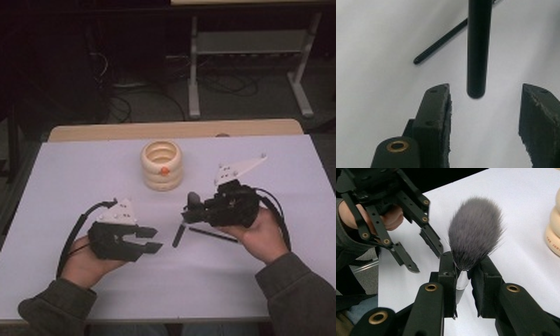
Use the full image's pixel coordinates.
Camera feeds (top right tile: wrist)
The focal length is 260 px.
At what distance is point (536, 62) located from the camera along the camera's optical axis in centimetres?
23.7

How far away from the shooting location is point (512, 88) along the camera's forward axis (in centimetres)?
22.0

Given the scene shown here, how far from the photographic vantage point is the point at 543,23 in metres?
0.266

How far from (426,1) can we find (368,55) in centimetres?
9.1

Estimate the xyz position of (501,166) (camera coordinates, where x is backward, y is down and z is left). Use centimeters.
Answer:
(-18.4, 6.0, -4.0)

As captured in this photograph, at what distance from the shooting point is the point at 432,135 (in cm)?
7.5

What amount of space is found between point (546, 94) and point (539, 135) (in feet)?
0.057

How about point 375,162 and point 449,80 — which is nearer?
point 375,162

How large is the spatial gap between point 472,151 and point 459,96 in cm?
4.7

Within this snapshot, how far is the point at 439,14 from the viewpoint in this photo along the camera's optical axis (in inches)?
10.54

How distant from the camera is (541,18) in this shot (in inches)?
10.65

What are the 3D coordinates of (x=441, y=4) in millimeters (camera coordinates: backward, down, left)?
(-277, -86, 7)

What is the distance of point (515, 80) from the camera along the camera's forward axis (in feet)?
0.740

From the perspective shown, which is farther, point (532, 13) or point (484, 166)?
point (532, 13)

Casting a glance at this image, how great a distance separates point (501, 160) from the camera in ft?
0.610

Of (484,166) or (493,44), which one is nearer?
(484,166)

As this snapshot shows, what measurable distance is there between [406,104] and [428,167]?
0.136 meters

